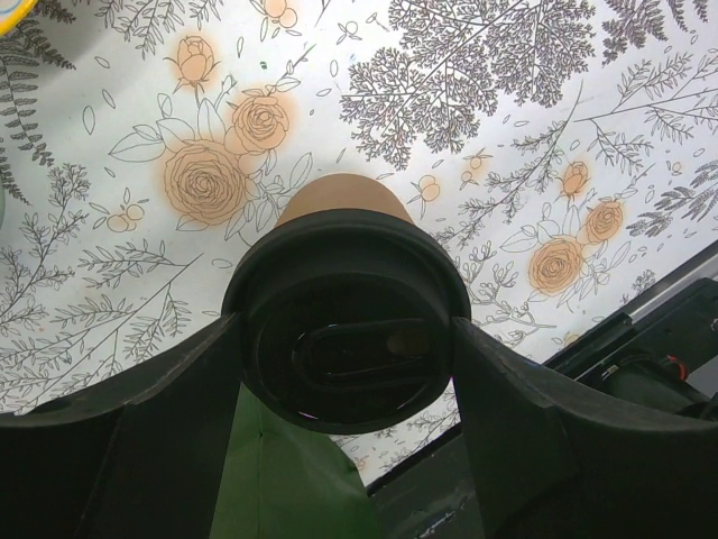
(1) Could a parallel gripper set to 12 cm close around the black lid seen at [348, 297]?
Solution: Yes.
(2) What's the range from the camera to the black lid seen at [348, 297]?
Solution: Close to 133 mm.
